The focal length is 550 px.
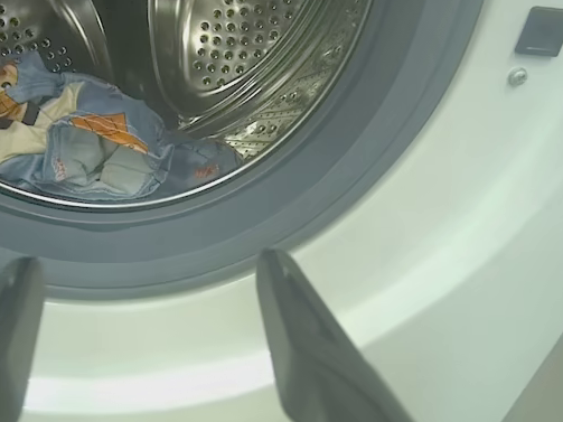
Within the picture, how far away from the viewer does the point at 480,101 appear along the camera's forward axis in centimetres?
29.0

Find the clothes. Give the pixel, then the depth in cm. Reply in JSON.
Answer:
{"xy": [88, 142], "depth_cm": 34.4}

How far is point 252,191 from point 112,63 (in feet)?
1.076

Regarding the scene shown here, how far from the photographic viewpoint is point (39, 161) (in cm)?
35.7

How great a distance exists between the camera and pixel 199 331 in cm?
33.3

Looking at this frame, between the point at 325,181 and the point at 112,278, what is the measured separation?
127 mm

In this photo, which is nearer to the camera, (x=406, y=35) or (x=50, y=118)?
(x=406, y=35)

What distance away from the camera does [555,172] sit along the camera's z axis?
30.8 cm

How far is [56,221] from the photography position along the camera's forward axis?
0.318m

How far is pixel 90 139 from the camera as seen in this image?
342 millimetres

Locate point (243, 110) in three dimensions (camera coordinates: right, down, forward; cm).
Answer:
(-4.4, -11.4, 63.1)

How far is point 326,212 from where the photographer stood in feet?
0.996

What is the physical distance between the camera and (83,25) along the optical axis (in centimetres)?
53.7

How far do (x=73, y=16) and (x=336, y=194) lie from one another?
1.267 ft

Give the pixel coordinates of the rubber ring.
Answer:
[395,142]

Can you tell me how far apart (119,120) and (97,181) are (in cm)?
4.8

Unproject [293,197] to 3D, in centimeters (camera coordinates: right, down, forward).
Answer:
(0.6, -0.6, 29.9)

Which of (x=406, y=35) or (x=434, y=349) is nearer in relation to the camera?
(x=406, y=35)
